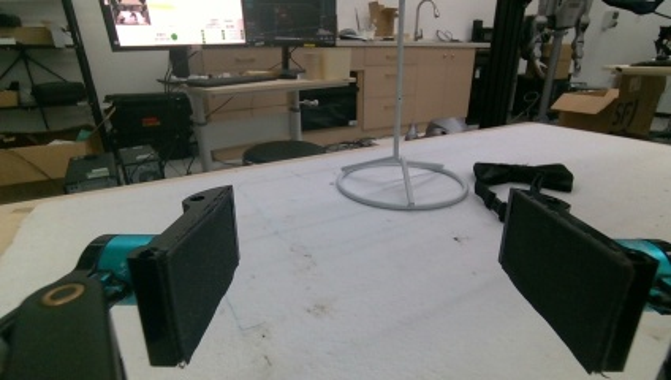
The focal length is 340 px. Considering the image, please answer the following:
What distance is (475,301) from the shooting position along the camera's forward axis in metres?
0.20

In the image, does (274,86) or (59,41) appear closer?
(274,86)

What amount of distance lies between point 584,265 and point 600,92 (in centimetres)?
256.1

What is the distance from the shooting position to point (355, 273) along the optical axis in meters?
0.23

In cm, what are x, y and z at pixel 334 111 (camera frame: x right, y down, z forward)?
(-0.8, -65.3, 286.3)

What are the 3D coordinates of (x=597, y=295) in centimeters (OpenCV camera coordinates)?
(4.5, 1.8, 5.8)

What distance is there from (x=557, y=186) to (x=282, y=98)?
228.5 centimetres

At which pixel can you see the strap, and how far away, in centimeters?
[523, 178], 36.8 centimeters

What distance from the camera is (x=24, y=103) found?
7.431 feet

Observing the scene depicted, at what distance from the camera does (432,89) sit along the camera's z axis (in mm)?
3250

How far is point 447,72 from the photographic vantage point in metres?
3.26

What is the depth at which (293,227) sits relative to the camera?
0.29 meters

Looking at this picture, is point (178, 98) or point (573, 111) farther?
point (178, 98)

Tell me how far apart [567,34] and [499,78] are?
2607 mm

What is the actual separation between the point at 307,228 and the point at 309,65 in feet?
4.99

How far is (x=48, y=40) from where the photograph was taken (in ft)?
7.20

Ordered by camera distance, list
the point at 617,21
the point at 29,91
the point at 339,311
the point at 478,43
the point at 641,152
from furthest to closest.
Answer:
the point at 617,21
the point at 478,43
the point at 29,91
the point at 641,152
the point at 339,311

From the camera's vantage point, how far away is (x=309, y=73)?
1677mm
